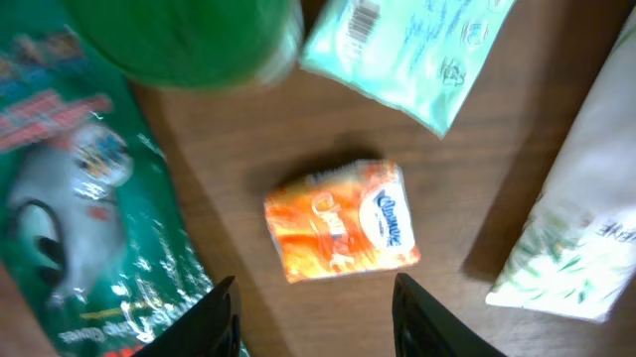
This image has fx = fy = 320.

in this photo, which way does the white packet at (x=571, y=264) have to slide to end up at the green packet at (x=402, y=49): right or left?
left
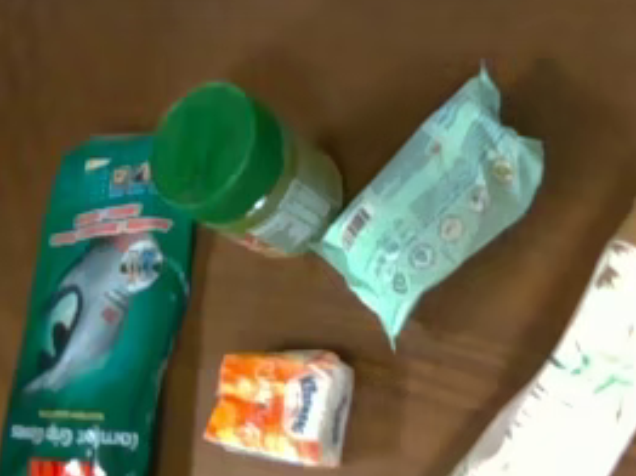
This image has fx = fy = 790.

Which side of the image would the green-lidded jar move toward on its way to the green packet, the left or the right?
right
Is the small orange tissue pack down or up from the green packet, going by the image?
down
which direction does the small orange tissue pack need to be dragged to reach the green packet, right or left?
right
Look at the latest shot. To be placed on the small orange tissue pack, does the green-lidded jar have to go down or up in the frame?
down
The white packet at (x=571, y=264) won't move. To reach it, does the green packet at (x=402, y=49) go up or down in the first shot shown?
down
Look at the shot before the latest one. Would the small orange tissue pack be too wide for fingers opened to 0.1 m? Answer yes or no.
No.
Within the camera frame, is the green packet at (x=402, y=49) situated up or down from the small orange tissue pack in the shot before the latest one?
up
